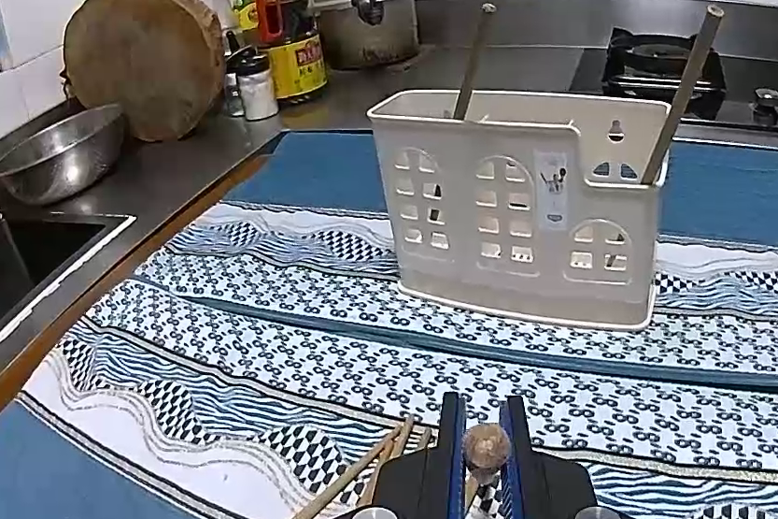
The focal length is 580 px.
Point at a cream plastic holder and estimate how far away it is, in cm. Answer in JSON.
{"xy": [524, 212], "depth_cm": 36.2}
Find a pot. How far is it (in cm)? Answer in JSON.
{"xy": [374, 16], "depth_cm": 100.5}
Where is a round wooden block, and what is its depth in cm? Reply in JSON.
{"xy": [146, 58], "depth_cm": 83.0}
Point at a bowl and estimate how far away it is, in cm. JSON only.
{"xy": [57, 165], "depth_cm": 72.3}
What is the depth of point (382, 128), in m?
0.373
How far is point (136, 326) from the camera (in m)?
0.425
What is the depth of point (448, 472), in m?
0.097
